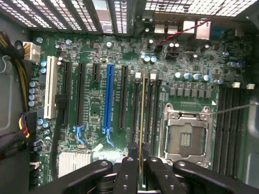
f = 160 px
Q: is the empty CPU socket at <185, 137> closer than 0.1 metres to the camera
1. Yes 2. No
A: 2. No
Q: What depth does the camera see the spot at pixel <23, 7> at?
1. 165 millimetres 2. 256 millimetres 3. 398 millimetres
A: 1. 165 millimetres
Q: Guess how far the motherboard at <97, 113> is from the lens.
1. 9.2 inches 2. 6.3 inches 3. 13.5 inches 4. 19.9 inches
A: 1. 9.2 inches
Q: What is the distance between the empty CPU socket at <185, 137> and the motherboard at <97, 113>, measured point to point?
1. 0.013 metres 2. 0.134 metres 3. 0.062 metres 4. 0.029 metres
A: 2. 0.134 metres
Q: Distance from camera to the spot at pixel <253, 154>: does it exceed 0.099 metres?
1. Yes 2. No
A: 1. Yes
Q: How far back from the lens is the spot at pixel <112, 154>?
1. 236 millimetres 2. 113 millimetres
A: 1. 236 millimetres
